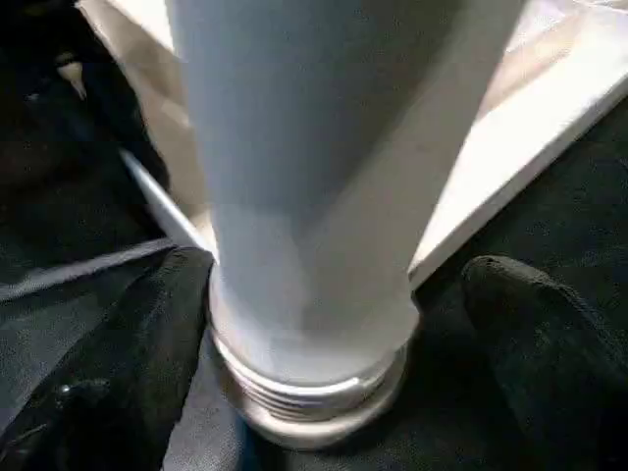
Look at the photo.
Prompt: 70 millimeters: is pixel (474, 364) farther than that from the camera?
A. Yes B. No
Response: A. Yes

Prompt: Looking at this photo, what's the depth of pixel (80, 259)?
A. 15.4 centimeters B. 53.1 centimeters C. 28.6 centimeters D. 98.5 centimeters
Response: A. 15.4 centimeters

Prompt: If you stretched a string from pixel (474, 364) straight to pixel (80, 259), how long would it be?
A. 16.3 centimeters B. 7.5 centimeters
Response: A. 16.3 centimeters

